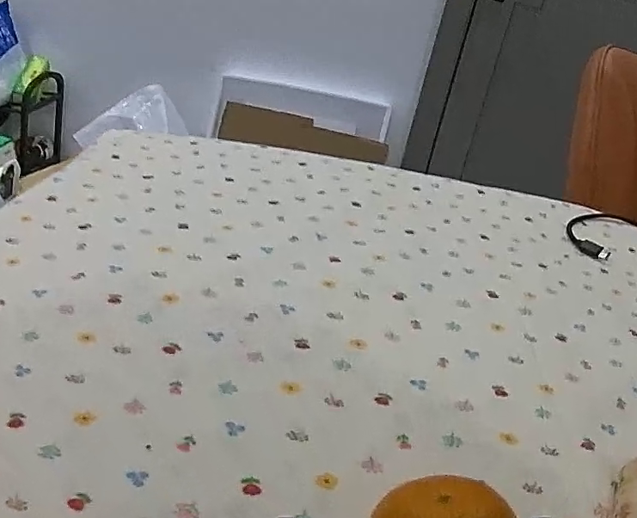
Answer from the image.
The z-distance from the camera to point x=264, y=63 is 168.4 cm.
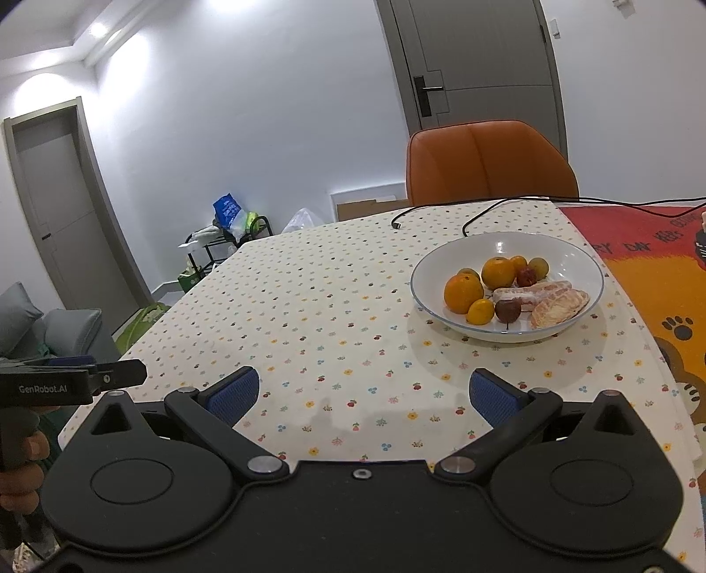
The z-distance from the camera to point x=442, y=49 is 135.8 cm.
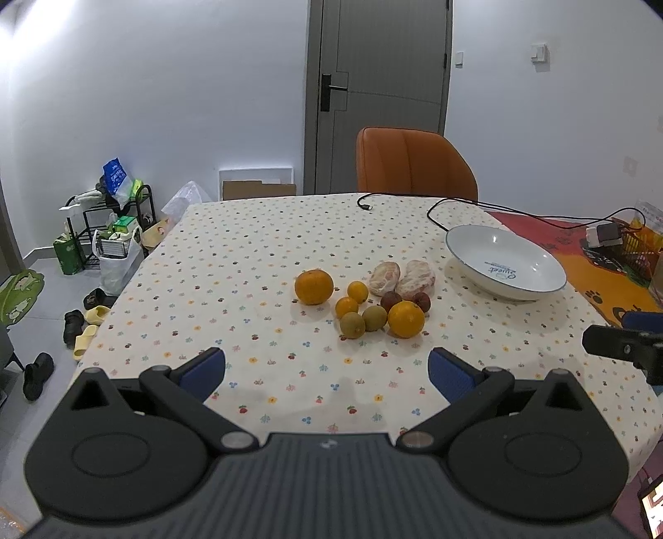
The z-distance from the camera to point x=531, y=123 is 99.7 cm.
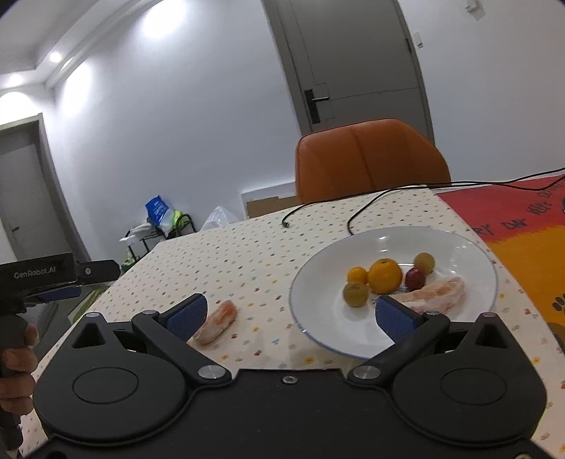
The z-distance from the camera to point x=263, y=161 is 178.0 cm.
